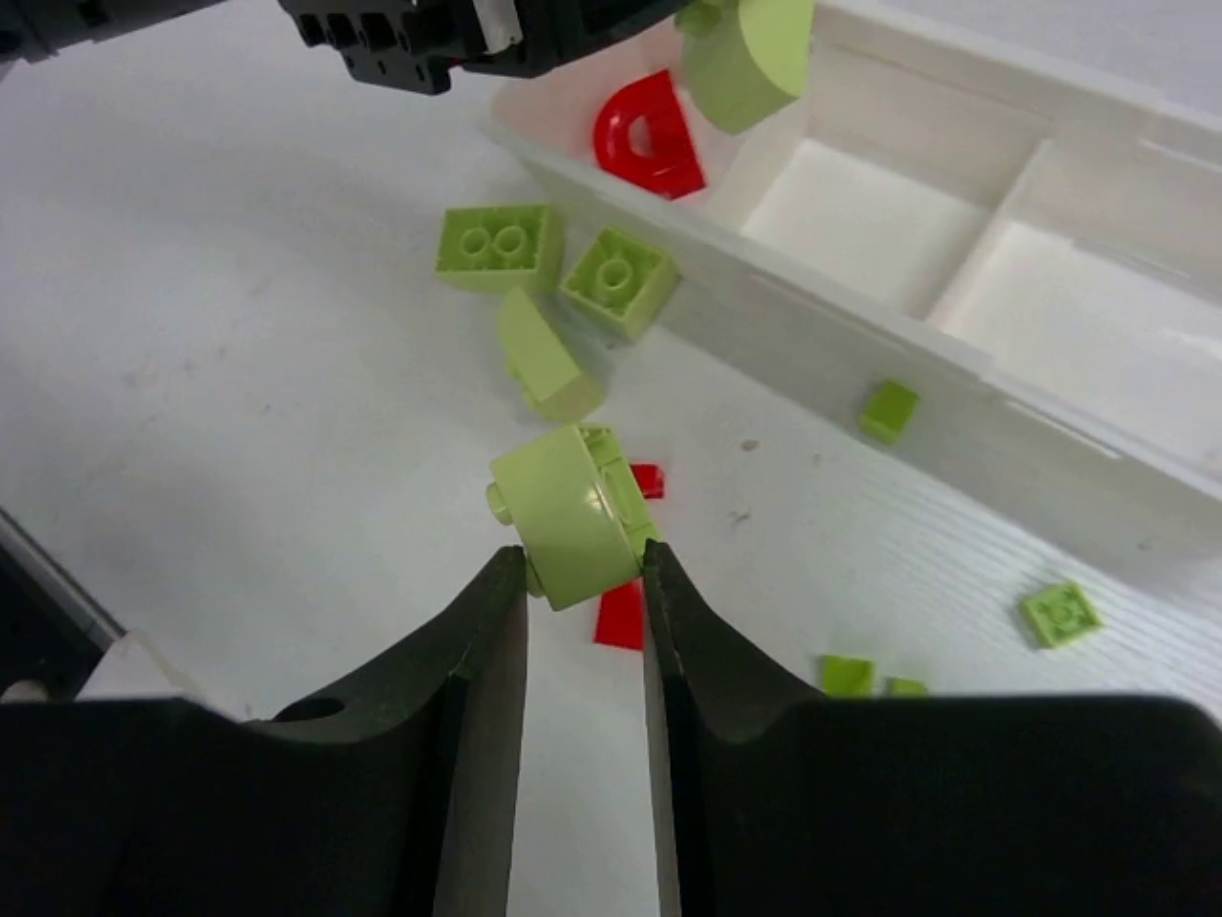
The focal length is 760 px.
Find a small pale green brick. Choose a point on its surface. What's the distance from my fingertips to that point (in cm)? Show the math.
Where the fingertips would meet: pixel (588, 561), depth ≈ 14.9 cm
Small pale green brick: pixel (621, 281), depth ≈ 28.7 cm
Ahead = object depth - fingertip depth = 28.7 - 14.9 = 13.8 cm
Right of the fingertips ≈ 0.8 cm
Down from the fingertips ≈ -8.8 cm
Distance = √(ahead² + right² + down²) = √(13.8² + 0.8² + (-8.8)²) = 16.4 cm
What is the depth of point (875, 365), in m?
0.252
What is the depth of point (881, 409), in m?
0.256
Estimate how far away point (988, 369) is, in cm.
20.5
